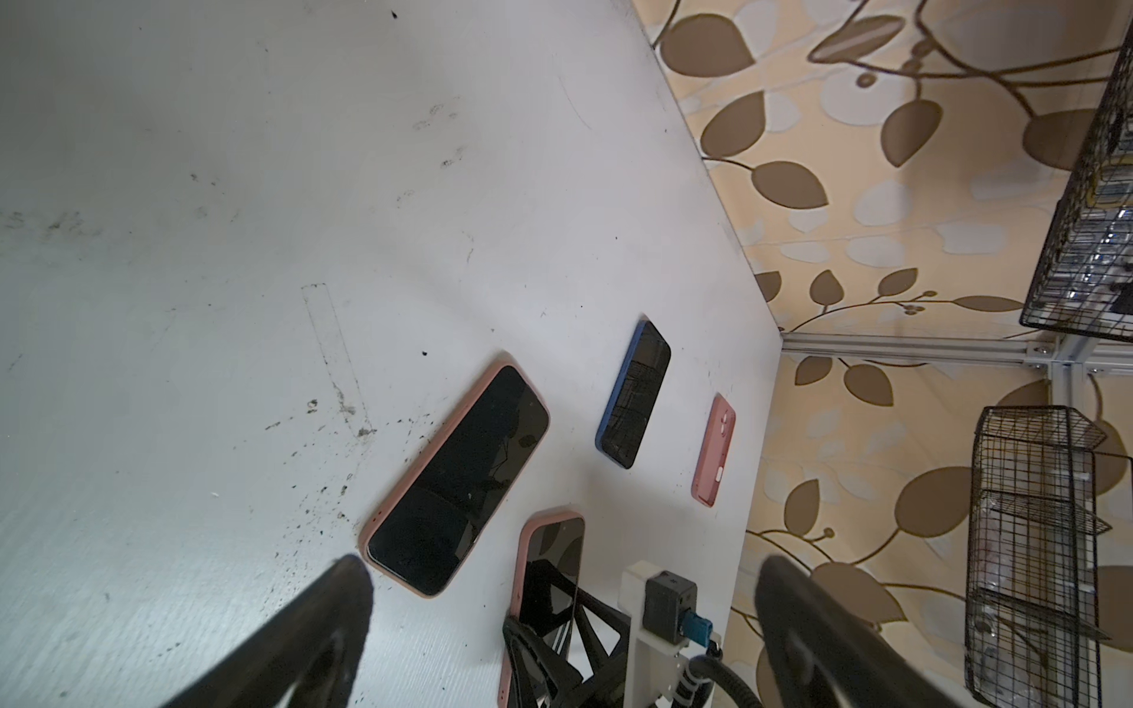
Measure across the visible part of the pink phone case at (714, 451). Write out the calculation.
Physical span: about 15.2 cm
Opposite edges: (701, 502), (727, 402)
Span in the image = sqrt((727 - 701)^2 + (502 - 402)^2) = 103 px
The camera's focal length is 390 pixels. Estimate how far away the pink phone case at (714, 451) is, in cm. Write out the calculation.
Depth = focal length * physical span / span in the image = 390 * 15.2 / 103 = 57.6 cm
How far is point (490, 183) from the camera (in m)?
0.288
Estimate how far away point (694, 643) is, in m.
0.274
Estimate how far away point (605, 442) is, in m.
0.401
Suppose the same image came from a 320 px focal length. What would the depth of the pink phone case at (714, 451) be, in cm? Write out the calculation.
Depth = focal length * physical span / span in the image = 320 * 15.2 / 103 = 47.2 cm
